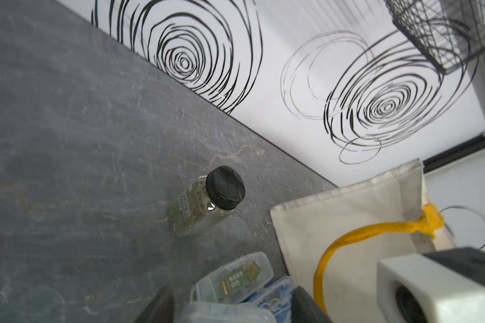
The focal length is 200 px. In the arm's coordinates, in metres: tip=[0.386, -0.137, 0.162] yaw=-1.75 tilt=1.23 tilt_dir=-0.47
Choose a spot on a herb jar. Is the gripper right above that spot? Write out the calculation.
Herb jar: pixel (210, 199)
Spot straight below the gripper: (130, 319)
Error right in the picture ~ 0.022 m
Error up in the picture ~ 0.088 m
Picture right, in the arm's axes = (cos(yaw), sin(yaw)) = (cos(-1.75), sin(-1.75)) = (-0.178, -0.984)
Picture up, in the arm's axes = (-sin(yaw), cos(yaw)) = (0.984, -0.178)
Move = error right * picture right + error up * picture up = 0.022 * (-0.178, -0.984) + 0.088 * (0.984, -0.178) = (0.083, -0.037) m
Goal = tip + move = (0.386, -0.137) + (0.083, -0.037) = (0.469, -0.174) m
Distance to move = sqrt(0.083**2 + (-0.037)**2) = 0.091 m
Lined up (within 0.02 m)? 0.091 >= 0.02, so no
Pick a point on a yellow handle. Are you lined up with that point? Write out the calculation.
Yellow handle: pixel (429, 222)
Spot straight below the gripper: (130, 319)
Error right in the picture ~ 0.246 m
Error up in the picture ~ 0.088 m
Picture right, in the arm's axes = (cos(yaw), sin(yaw)) = (cos(-1.75), sin(-1.75)) = (-0.178, -0.984)
Picture up, in the arm's axes = (-sin(yaw), cos(yaw)) = (0.984, -0.178)
Move = error right * picture right + error up * picture up = 0.246 * (-0.178, -0.984) + 0.088 * (0.984, -0.178) = (0.043, -0.258) m
Goal = tip + move = (0.386, -0.137) + (0.043, -0.258) = (0.429, -0.395) m
Distance to move = sqrt(0.043**2 + (-0.258)**2) = 0.262 m
Lined up (within 0.02 m)? 0.262 >= 0.02, so no
